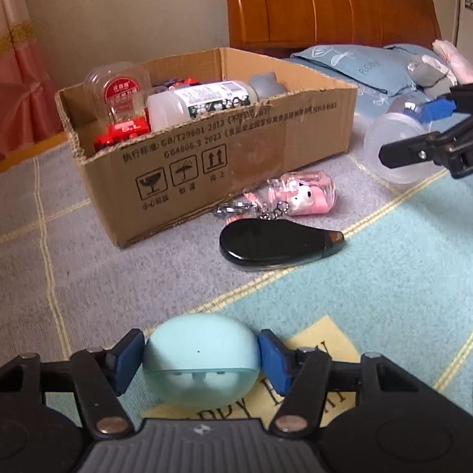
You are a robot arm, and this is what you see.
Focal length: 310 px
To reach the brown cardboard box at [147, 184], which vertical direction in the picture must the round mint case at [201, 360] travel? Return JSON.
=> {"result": "up"}
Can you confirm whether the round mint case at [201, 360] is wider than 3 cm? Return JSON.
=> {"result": true}
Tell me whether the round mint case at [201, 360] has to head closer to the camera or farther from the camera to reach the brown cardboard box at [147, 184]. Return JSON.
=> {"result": "farther"}
